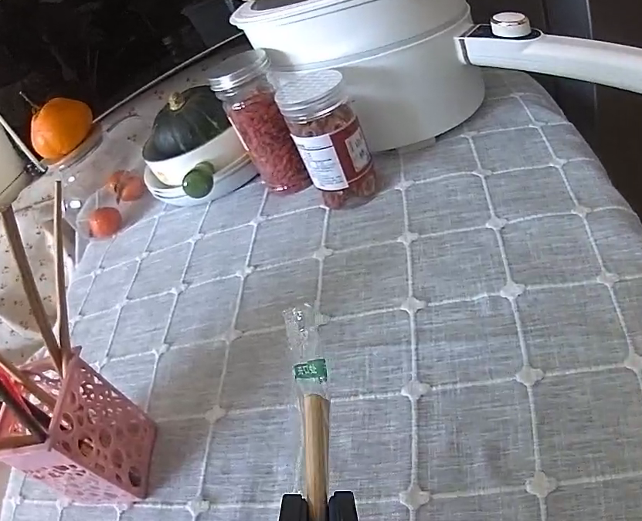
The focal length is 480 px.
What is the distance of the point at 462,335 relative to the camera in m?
0.299

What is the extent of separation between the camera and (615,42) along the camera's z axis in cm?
43.1

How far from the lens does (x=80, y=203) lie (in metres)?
0.558

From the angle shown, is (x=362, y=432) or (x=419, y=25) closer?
(x=362, y=432)

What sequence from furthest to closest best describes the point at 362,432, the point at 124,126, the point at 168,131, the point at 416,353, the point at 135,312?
the point at 124,126 → the point at 168,131 → the point at 135,312 → the point at 416,353 → the point at 362,432

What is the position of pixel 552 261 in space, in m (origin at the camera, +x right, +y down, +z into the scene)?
(0.165, -0.007, 0.316)

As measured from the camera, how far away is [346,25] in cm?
36.8

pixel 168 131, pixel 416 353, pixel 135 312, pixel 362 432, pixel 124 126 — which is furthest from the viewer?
pixel 124 126

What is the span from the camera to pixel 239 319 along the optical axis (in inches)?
15.06

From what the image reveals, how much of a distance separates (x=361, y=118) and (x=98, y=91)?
37.7 cm

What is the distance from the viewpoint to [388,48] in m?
0.382

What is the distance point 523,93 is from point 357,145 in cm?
22.9

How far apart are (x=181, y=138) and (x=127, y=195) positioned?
0.153m

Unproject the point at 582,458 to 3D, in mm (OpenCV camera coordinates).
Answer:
(143, 98, 213)

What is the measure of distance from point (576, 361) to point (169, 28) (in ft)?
1.997

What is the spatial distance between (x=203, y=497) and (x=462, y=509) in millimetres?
167

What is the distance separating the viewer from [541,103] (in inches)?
17.96

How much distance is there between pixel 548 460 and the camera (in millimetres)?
220

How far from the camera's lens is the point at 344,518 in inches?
3.83

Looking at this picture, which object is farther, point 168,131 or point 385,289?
point 168,131

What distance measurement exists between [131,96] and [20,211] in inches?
9.29

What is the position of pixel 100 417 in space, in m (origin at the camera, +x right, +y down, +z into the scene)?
(-0.149, 0.098, 0.281)

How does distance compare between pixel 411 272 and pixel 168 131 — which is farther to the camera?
pixel 168 131
